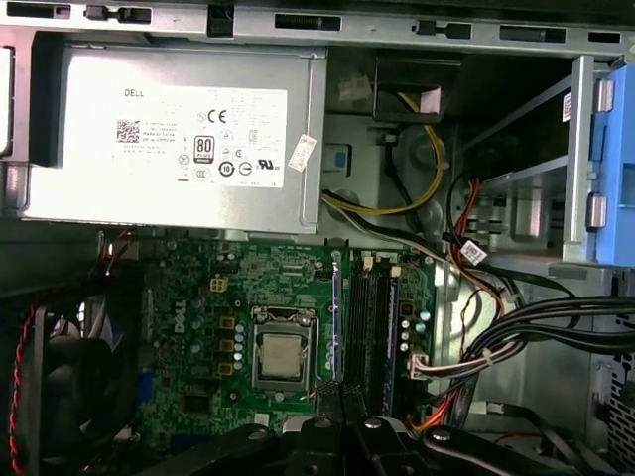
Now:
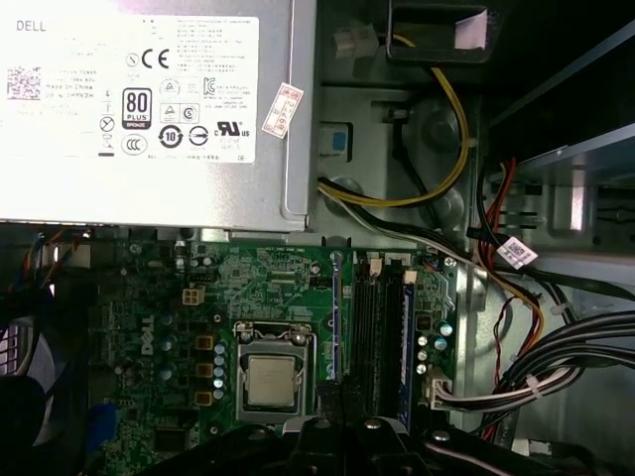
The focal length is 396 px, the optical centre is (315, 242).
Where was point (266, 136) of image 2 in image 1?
[291, 170]
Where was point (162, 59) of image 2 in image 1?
[221, 116]
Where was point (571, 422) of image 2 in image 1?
[529, 395]
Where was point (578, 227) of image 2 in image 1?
[536, 233]
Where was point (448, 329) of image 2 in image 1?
[427, 315]
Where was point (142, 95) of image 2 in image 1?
[207, 141]
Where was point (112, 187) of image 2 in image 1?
[186, 202]
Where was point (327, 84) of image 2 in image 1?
[332, 112]
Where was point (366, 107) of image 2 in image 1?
[363, 132]
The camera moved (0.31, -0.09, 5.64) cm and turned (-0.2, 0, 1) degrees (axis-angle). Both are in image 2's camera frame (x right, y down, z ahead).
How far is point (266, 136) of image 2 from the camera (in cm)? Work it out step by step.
Match in image 1: (291, 170)
Lens distortion: small
Corrected for the turn = (291, 170) rotated by (0.2, 0, -1) degrees = (290, 169)
Shift in y = 169 - 136 = 33 px
Pixels from centre = 169 - 242 = -73 px
Depth = (focal length * move down - pixels from centre * move ahead) / shift = (396 * (-0.09) - (-73) * 5.64) / 33 = (-35.64 - (-411.72)) / 33 = 376.08 / 33 = 11.4 cm
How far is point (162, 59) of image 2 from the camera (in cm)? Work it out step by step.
Match in image 1: (221, 116)
Lens distortion: small
Corrected for the turn = (221, 116) rotated by (0.2, 0, -1) degrees = (219, 116)
Shift in x = 219 - 162 = 57 px
Pixels from centre = 219 - 315 = -96 px
Depth = (focal length * move right - pixels from centre * move ahead) / shift = (396 * 0.31 - (-96) * 5.64) / 57 = (122.76 - (-541.44)) / 57 = 664.2 / 57 = 11.7 cm
